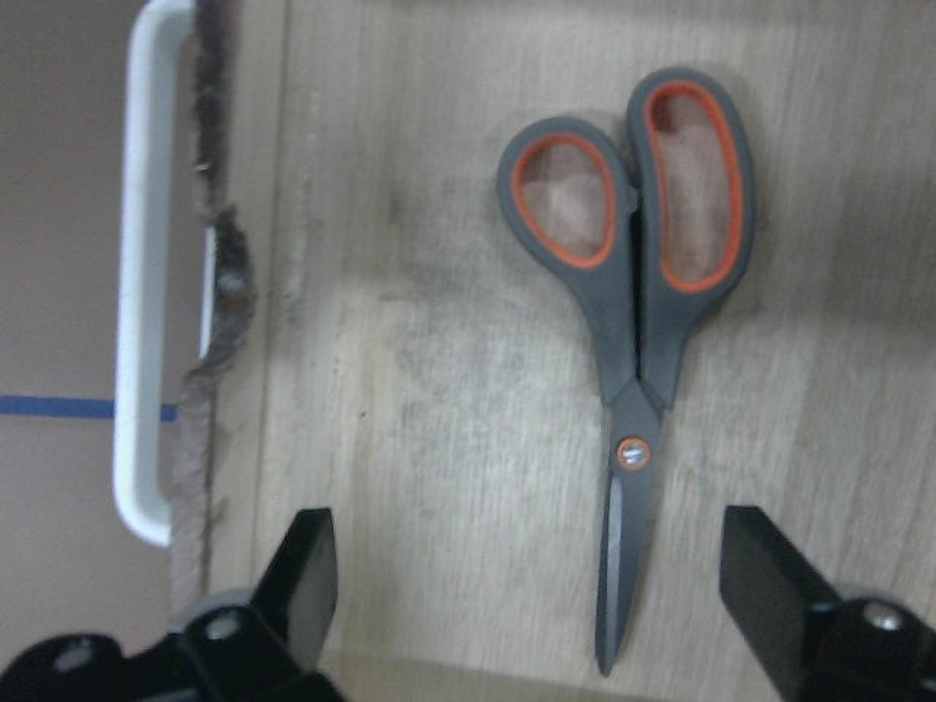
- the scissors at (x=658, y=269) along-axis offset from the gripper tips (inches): 2.5
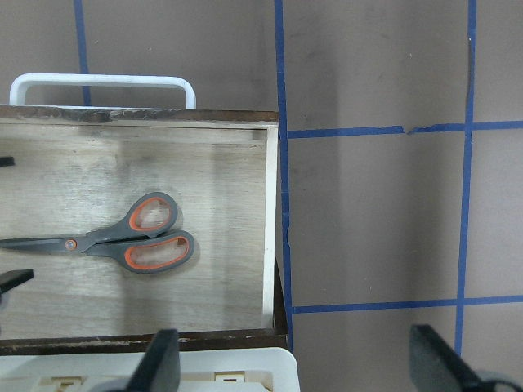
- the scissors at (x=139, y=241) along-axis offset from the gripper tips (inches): 8.2
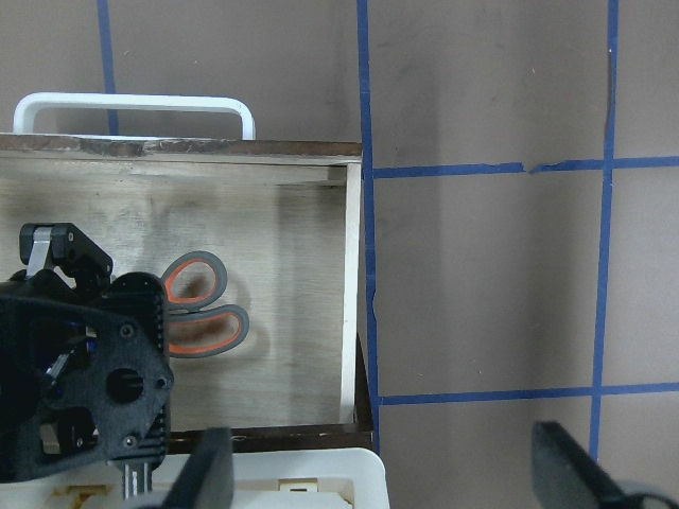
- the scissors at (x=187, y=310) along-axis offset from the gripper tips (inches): 8.5
